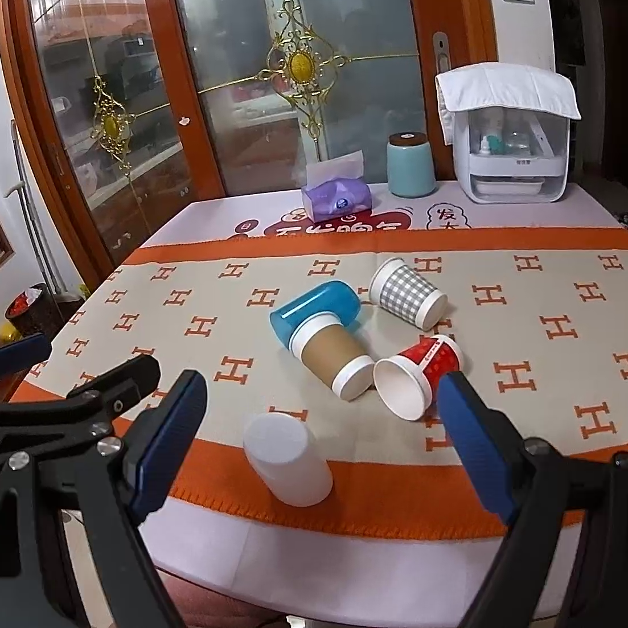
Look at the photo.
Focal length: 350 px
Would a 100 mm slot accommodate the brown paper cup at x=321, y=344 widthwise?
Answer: Yes
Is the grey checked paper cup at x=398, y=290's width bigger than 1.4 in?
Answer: Yes
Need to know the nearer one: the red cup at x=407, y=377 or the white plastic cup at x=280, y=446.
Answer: The white plastic cup, it seems.
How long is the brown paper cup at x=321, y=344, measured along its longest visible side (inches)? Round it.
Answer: Looks like 4 in.
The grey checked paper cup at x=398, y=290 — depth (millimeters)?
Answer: Roughly 428 mm.
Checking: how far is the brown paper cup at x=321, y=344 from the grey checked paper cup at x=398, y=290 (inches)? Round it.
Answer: My estimate is 5 in.
